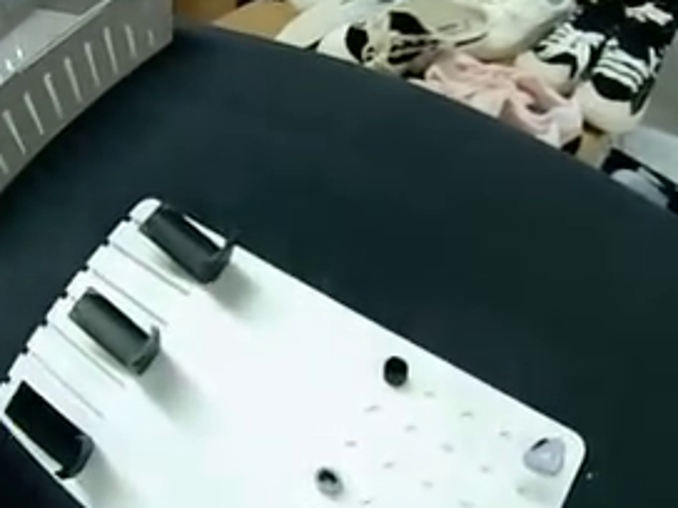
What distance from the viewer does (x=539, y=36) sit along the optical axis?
2.611 feet

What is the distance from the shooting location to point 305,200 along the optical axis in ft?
1.071

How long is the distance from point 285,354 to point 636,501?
0.193 metres

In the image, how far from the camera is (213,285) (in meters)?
0.286

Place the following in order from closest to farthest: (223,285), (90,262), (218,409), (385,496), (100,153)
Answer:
(385,496)
(218,409)
(223,285)
(90,262)
(100,153)

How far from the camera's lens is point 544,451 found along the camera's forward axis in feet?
0.626

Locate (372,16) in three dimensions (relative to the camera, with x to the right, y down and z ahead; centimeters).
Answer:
(2.5, -35.5, 73.1)

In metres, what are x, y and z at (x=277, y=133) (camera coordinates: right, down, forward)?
(-0.046, -0.085, 0.365)

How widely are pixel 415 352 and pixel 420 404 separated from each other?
0.027m

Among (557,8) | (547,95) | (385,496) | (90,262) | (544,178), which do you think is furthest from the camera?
(557,8)

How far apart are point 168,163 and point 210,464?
0.700 ft

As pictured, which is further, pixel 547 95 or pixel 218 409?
pixel 547 95

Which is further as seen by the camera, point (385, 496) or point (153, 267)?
point (153, 267)

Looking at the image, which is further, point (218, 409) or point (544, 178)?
point (544, 178)

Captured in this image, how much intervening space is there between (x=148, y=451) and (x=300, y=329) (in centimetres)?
9.9

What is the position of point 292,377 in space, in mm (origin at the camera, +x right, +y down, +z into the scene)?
(-23, 58, 252)

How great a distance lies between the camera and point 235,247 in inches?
11.72

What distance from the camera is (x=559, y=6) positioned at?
0.811m

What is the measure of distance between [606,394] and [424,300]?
11.1 centimetres

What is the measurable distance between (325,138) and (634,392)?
25.5 centimetres

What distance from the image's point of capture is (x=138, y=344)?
0.791 ft

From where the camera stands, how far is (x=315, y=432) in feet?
0.773

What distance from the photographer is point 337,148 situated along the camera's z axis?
35.2 centimetres
